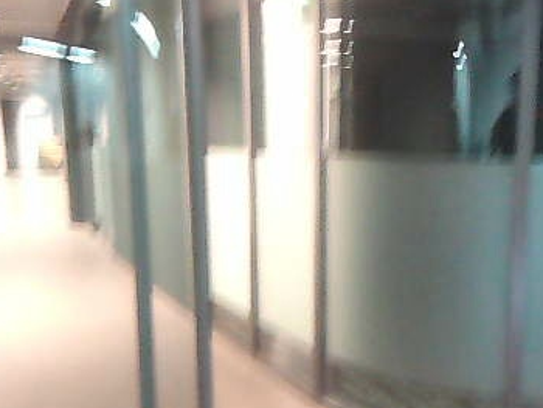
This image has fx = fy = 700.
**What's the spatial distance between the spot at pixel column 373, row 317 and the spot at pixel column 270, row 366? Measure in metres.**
Somewhere around 0.92 metres.

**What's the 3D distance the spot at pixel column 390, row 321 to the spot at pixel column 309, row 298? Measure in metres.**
roughly 0.49 metres

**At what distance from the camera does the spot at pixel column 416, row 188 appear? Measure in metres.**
The camera is 2.74 metres from the spot at pixel column 416, row 188.

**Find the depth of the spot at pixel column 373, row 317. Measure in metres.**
I'd estimate 2.90 metres.

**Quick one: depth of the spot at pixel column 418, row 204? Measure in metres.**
Roughly 2.74 metres.

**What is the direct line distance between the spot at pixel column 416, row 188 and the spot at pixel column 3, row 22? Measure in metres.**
My estimate is 3.51 metres.

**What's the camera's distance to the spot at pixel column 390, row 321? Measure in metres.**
Its depth is about 2.85 metres.

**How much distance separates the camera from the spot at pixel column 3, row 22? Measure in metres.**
I'd say 5.05 metres.

